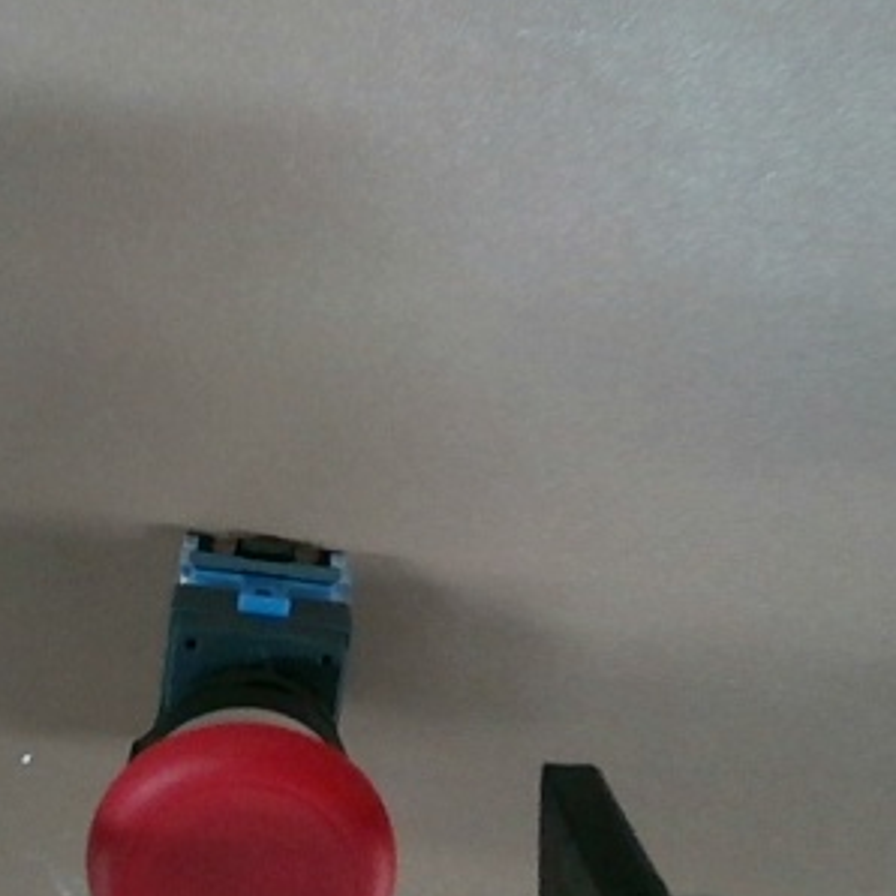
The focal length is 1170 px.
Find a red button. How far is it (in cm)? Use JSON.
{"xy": [239, 843], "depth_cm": 15.5}
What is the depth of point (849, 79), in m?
0.194
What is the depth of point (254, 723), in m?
0.162
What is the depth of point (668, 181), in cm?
19.7
